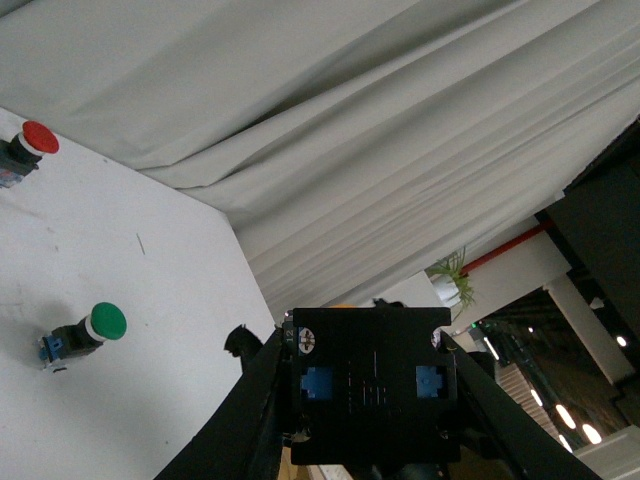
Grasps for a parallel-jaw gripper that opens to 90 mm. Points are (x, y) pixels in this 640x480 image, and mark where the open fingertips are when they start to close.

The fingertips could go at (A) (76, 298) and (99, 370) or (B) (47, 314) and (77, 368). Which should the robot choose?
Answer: A

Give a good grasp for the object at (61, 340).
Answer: [[68, 307], [103, 360]]

